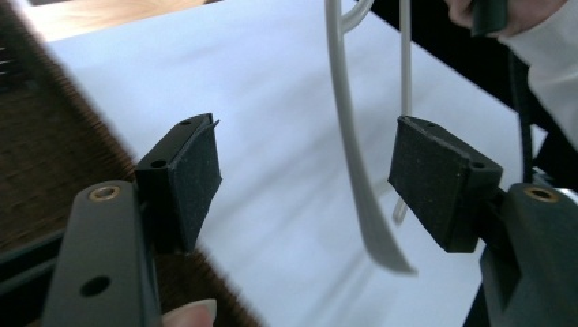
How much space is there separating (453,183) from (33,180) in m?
0.294

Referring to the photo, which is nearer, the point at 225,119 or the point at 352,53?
the point at 225,119

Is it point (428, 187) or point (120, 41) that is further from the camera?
point (120, 41)

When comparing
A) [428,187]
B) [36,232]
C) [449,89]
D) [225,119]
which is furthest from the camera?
[449,89]

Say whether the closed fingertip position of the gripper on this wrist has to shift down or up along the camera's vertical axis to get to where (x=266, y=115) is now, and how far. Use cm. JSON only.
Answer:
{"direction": "up", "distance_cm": 5.3}

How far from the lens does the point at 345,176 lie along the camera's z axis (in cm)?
32.7

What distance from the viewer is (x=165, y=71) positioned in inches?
13.63

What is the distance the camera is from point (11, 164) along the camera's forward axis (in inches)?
9.38

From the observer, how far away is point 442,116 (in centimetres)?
44.6

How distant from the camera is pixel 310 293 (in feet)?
0.803

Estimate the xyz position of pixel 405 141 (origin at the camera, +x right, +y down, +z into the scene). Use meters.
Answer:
(0.043, -0.008, 0.108)

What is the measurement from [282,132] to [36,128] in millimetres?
231

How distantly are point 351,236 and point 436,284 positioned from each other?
0.094 metres

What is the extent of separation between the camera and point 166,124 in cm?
30.3

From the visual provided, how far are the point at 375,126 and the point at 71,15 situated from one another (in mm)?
427

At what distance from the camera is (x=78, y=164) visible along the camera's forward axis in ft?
0.827

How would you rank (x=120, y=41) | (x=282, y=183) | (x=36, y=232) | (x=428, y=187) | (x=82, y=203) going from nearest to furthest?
(x=82, y=203)
(x=428, y=187)
(x=36, y=232)
(x=282, y=183)
(x=120, y=41)

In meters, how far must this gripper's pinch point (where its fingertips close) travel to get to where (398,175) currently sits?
0.040

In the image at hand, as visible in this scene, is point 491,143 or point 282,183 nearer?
point 282,183

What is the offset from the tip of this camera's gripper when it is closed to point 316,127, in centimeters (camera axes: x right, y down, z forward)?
(2.9, -4.0, 25.2)

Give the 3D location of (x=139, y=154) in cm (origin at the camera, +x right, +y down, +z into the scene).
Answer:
(-14.0, -0.9, 27.6)

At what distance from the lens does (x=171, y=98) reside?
324 mm

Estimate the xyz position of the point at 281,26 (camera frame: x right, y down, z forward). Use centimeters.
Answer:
(-1.2, -21.8, 46.8)

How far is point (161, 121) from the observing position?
304mm

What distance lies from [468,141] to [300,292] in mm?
342

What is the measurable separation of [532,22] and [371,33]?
13.15 inches

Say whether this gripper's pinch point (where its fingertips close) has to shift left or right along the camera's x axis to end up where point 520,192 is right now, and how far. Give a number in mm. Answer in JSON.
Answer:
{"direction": "right", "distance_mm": 52}
